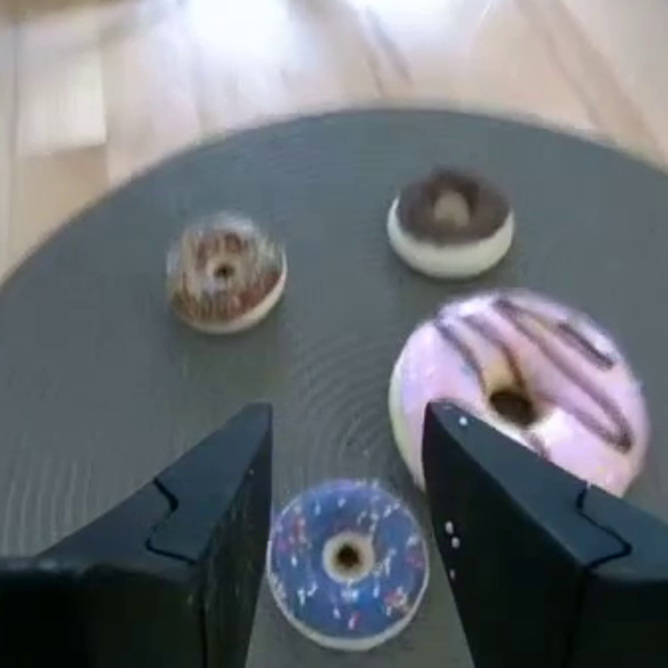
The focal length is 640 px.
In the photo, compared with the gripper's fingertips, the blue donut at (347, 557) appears lower.
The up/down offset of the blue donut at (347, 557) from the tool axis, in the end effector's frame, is 7.8 centimetres down.
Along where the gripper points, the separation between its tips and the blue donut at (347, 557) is 5.9 centimetres.
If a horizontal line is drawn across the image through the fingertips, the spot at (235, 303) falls above it.
